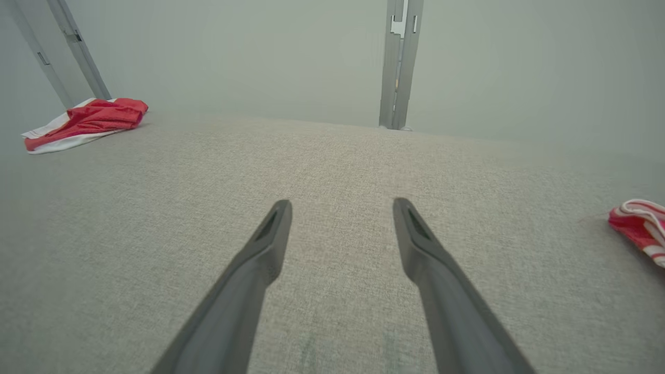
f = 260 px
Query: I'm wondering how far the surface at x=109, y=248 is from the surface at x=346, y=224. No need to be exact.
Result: About 21 cm
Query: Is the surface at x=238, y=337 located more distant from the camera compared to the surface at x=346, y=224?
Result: No
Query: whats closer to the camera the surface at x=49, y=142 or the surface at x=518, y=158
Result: The surface at x=518, y=158
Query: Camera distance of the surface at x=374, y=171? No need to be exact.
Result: About 29 cm
